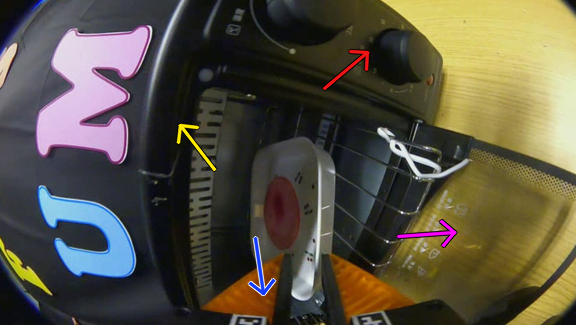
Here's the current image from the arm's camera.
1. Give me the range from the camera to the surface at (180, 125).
Roughly 76 millimeters.
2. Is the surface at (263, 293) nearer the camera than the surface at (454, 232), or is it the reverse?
The surface at (263, 293).
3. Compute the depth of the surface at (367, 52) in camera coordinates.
Roughly 92 millimeters.
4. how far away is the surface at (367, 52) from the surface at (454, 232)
Roughly 155 millimeters.
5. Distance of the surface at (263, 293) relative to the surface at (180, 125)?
Roughly 93 millimeters.
